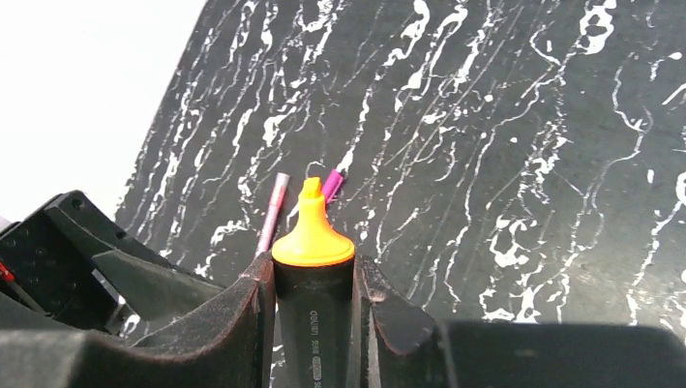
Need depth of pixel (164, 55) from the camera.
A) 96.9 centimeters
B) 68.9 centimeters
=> B)
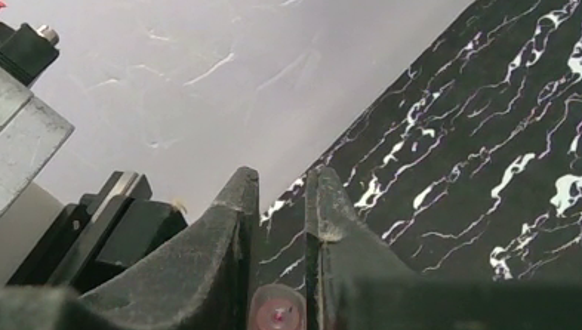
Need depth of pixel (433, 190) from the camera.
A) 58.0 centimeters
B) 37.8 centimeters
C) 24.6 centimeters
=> A)
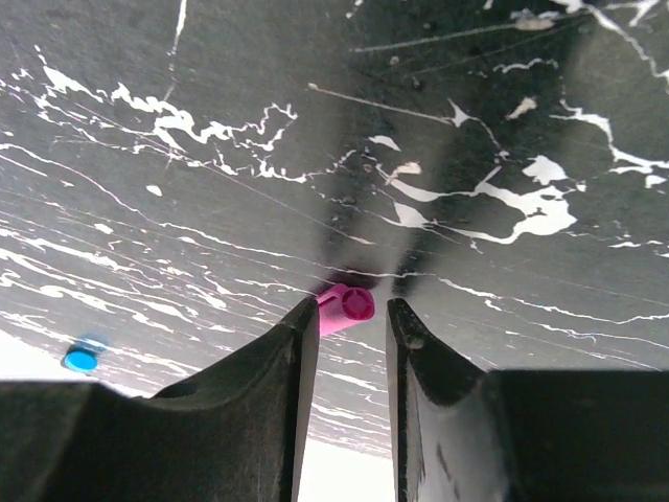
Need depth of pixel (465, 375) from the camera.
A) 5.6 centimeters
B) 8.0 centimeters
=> B)
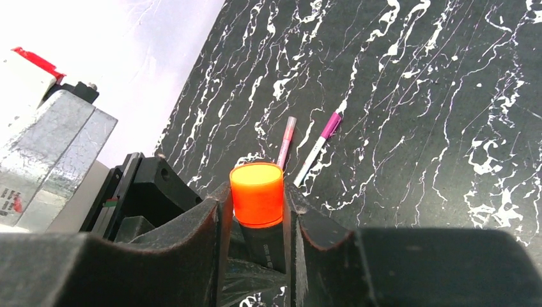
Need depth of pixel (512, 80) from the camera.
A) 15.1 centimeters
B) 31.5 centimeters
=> B)
